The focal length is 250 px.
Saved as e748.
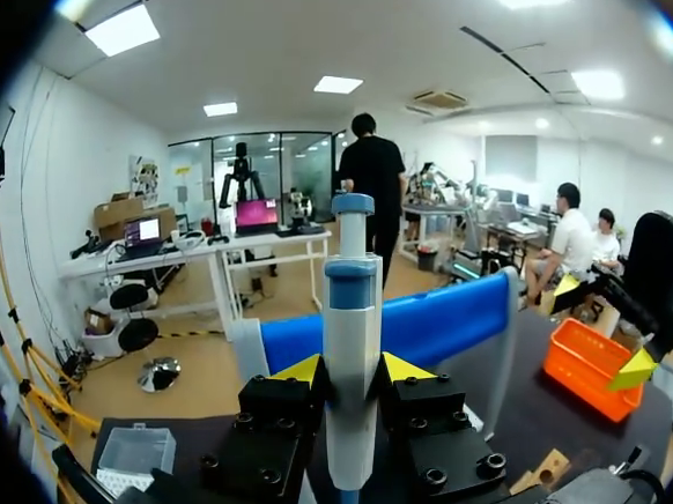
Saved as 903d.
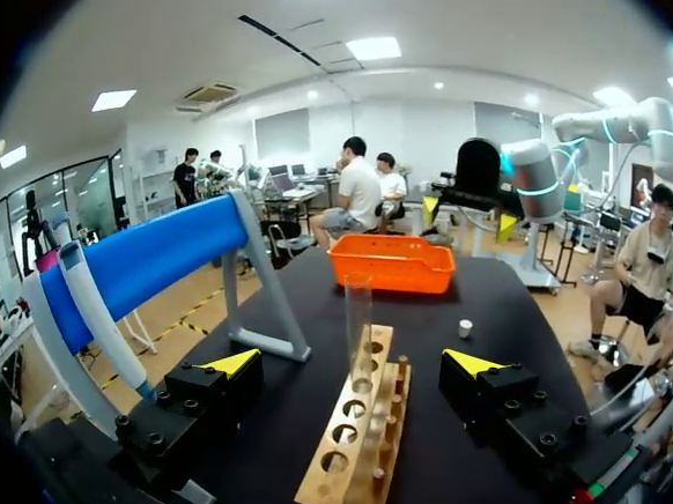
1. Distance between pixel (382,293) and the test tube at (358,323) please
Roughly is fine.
Approx. 38 centimeters.
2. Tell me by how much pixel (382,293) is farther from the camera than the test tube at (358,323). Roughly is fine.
Approx. 37 centimeters.
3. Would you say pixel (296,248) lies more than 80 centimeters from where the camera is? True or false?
True.
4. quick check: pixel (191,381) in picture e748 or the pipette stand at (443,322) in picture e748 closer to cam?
The pipette stand at (443,322) in picture e748.
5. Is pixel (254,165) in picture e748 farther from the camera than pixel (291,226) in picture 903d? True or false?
True.
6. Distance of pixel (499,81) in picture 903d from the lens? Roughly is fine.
Approx. 248 centimeters.
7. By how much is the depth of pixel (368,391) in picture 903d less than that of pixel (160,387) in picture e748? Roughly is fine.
89 centimeters.
